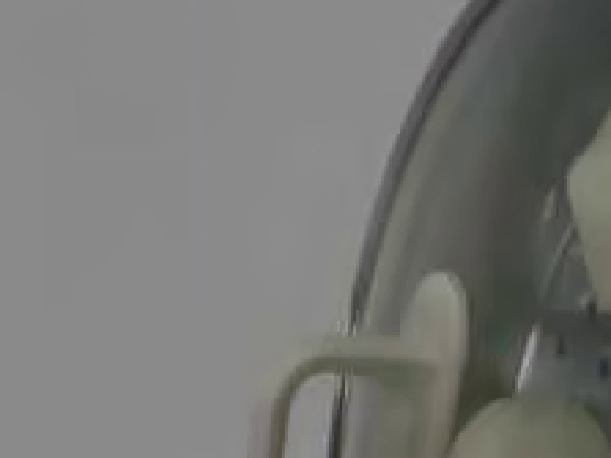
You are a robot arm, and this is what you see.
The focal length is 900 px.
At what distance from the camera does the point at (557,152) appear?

0.304 m

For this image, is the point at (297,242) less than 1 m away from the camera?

yes

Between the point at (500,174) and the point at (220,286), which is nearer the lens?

the point at (500,174)

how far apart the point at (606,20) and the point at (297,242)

0.305 m

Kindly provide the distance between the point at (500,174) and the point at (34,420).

0.326 m

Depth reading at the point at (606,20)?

0.260 m

